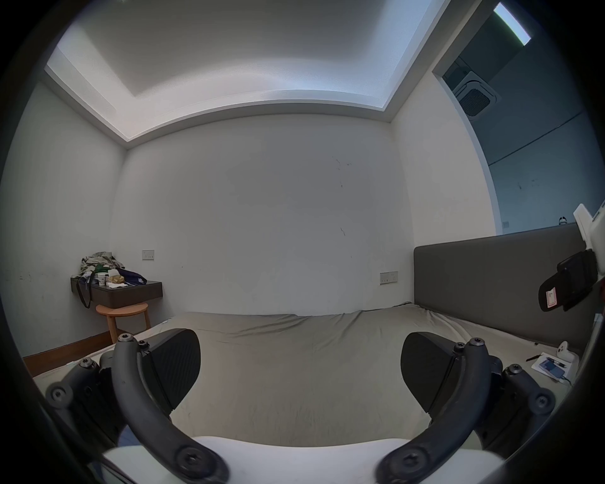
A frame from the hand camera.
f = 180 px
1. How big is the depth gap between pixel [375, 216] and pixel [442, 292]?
0.44 metres
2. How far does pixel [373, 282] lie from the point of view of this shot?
1.37 metres
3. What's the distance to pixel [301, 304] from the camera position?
1.32 metres
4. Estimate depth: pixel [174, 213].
1.34 metres
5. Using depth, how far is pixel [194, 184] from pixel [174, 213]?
0.32 metres
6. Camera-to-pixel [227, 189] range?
1.38 metres
